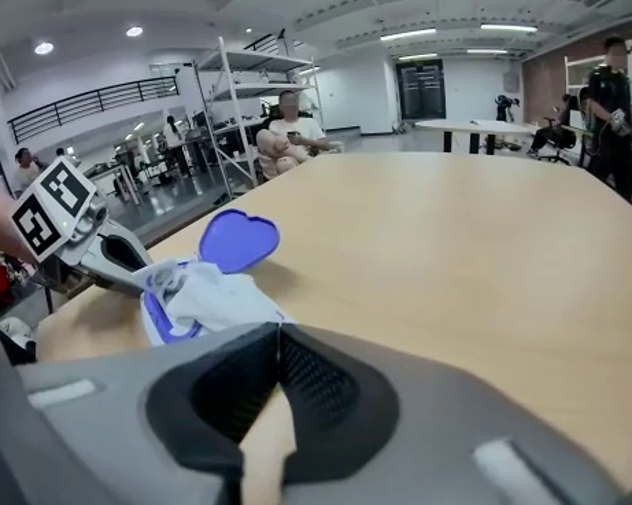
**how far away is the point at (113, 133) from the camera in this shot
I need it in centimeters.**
approximately 459.6 centimeters

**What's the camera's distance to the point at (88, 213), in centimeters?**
approximately 15.4 centimeters

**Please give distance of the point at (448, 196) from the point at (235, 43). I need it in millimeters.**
approximately 10184 millimeters

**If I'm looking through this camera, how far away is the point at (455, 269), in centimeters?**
approximately 22.3 centimeters

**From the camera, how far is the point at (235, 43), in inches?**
approximately 212.8 inches

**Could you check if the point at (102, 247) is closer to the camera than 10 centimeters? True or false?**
false

